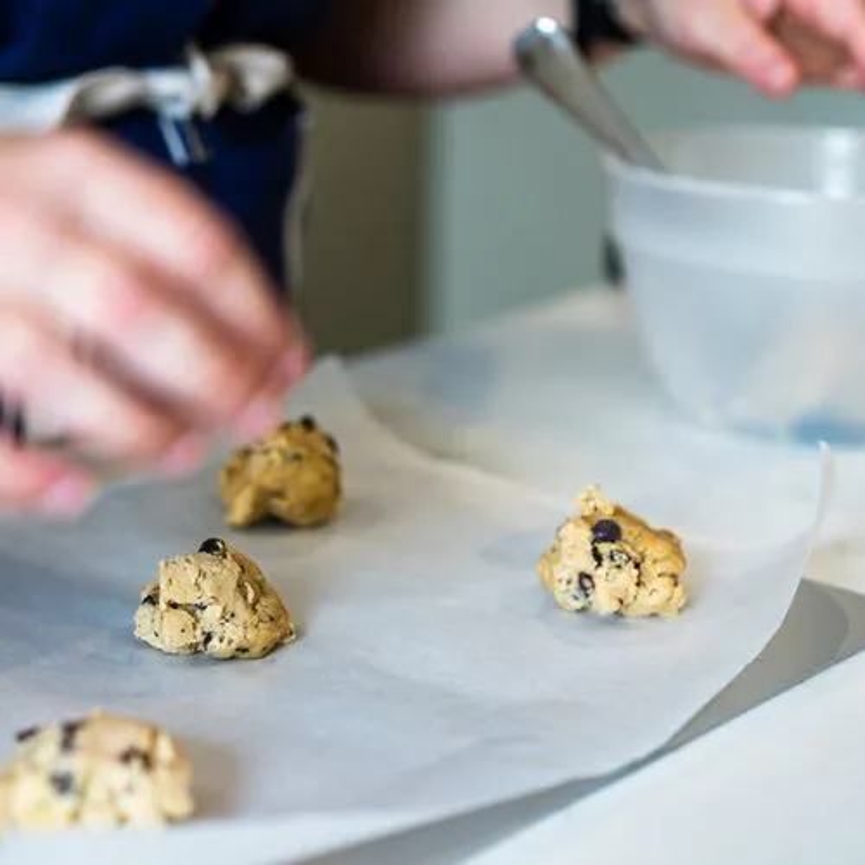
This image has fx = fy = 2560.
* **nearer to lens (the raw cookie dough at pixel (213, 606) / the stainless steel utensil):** The raw cookie dough.
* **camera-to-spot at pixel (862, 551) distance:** 32.0 inches.
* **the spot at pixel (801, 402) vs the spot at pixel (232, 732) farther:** The spot at pixel (801, 402).
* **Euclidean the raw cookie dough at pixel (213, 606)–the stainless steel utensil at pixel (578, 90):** 12.9 inches.
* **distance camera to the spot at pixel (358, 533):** 31.9 inches.
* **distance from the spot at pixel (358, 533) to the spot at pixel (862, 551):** 6.3 inches.
